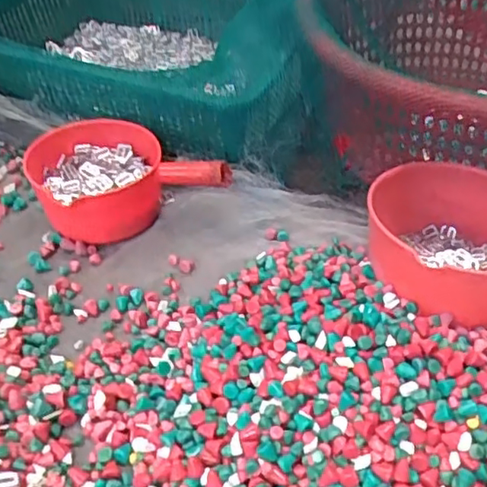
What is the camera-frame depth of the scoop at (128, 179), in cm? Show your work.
Opposite edges: (24, 174), (232, 174)
Physical size across the line of sight ~ 24.5 cm
Size in pixels = 232 - 24 = 208 px
Focal length ~ 590 px
Depth = focal length * physical size / size in pixels = 590 * 24.5 / 208 = 69.5 cm
